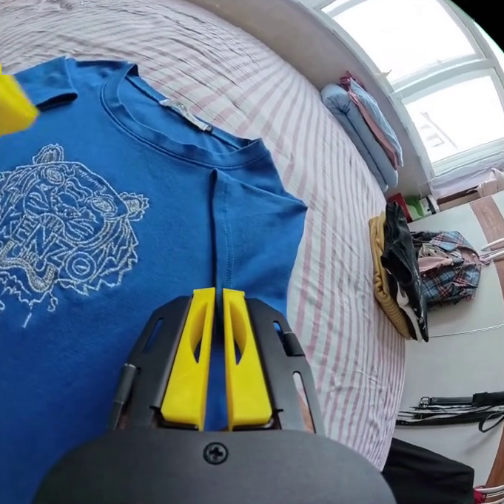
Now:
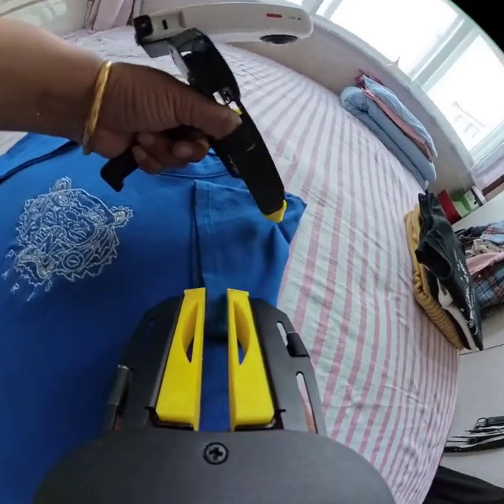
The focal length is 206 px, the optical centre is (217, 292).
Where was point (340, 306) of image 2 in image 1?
[327, 306]
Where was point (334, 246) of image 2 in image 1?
[322, 250]
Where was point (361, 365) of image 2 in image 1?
[341, 356]
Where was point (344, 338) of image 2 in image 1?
[330, 334]
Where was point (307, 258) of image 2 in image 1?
[304, 262]
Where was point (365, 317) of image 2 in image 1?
[343, 315]
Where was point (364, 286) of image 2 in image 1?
[341, 286]
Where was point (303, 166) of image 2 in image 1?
[298, 167]
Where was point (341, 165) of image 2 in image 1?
[325, 167]
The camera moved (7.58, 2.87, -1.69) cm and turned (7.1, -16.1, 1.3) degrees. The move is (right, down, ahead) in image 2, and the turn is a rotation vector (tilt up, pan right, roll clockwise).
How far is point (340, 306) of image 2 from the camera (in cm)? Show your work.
In image 1: (327, 306)
Lens distortion: too large to triangulate
Depth by eye ≈ 23.3 cm
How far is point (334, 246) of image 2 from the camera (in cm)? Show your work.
In image 1: (322, 250)
Lens distortion: too large to triangulate
Depth by eye ≈ 26.6 cm
